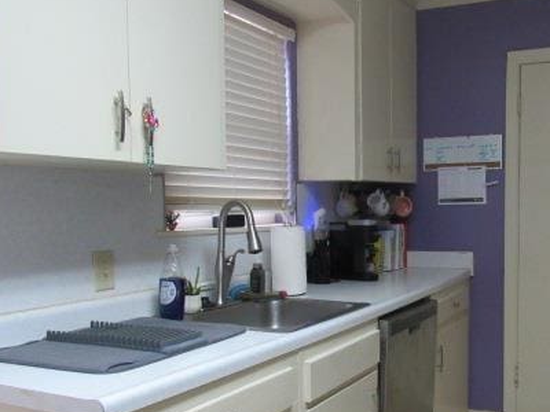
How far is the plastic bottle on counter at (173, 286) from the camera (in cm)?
193.8
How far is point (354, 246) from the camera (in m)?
2.973
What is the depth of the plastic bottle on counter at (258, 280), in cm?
244.5
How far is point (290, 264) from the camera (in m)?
2.455
